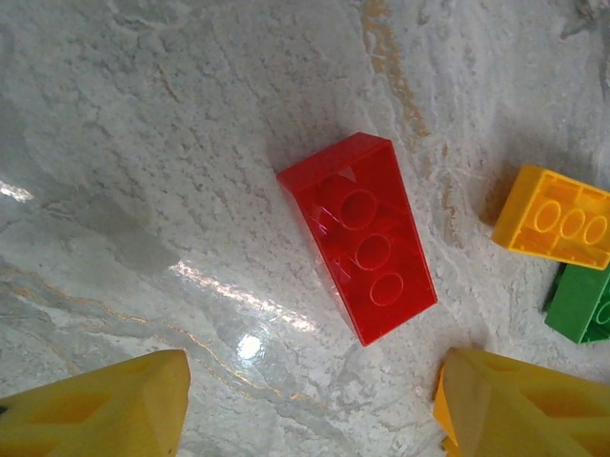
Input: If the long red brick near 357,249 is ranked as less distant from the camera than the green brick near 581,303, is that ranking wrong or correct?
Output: Correct
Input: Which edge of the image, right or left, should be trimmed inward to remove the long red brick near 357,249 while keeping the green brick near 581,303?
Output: Left
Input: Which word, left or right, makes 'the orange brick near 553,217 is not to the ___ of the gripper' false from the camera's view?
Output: Right
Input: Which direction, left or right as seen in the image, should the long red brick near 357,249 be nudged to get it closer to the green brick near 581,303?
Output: Right
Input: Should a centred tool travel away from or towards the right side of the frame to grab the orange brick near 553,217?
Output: Towards
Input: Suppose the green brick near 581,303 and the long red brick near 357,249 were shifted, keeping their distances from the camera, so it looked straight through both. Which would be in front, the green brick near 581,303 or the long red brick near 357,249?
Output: The long red brick
